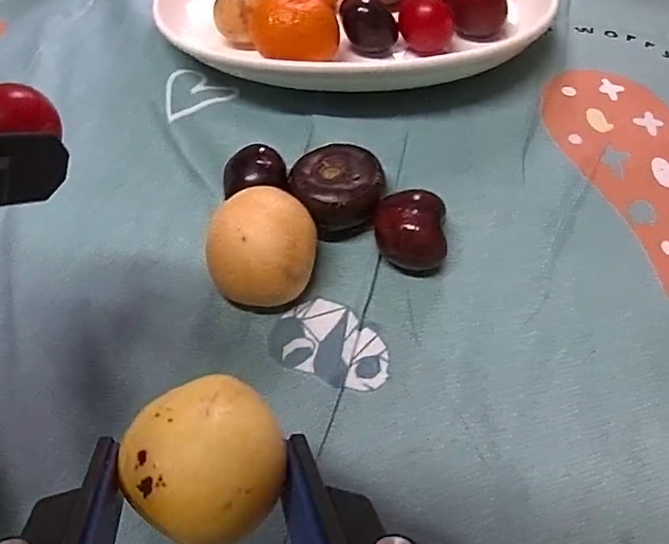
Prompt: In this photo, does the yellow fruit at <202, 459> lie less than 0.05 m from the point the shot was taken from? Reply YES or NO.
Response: NO

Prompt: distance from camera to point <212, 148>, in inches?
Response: 10.0 in

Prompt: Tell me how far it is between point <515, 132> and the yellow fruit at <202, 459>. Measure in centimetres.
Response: 21.9 cm

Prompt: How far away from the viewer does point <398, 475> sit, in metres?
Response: 0.168 m

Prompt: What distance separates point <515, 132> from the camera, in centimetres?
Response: 24.6 cm

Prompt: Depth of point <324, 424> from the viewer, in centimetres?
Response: 17.9 cm

